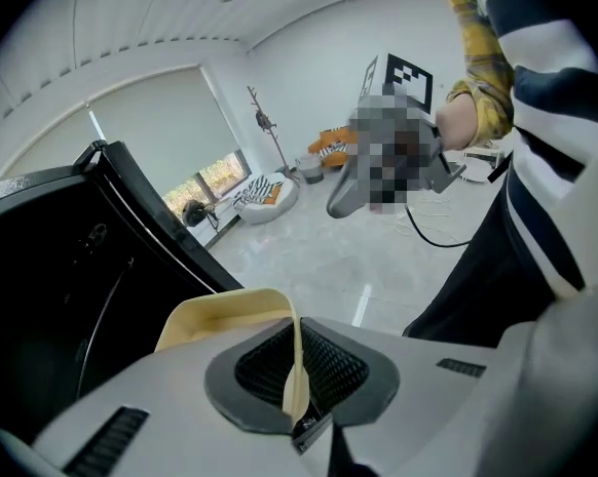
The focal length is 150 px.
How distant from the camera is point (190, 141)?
173.9cm

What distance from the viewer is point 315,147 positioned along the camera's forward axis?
254.3 cm

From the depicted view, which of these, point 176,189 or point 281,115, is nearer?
point 176,189

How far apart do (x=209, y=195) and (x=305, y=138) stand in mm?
2121

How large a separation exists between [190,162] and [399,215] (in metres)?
2.642

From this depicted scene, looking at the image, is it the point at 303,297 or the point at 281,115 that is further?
the point at 281,115

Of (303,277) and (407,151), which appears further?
(303,277)

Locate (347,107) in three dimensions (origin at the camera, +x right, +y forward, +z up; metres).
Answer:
(0.833, 2.145, 2.269)

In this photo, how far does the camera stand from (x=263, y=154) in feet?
8.431

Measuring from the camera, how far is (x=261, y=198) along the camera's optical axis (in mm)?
2021

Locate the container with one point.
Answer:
(234, 313)

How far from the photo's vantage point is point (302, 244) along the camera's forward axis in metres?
1.443

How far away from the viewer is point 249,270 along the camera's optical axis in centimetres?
143.1

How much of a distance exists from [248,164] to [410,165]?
9.984ft

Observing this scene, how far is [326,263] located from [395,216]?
76.6cm

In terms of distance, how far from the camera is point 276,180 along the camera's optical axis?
7.470 ft

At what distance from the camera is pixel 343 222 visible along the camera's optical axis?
1.474 metres

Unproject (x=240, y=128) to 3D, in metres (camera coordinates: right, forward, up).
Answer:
(-0.985, 2.246, 1.883)
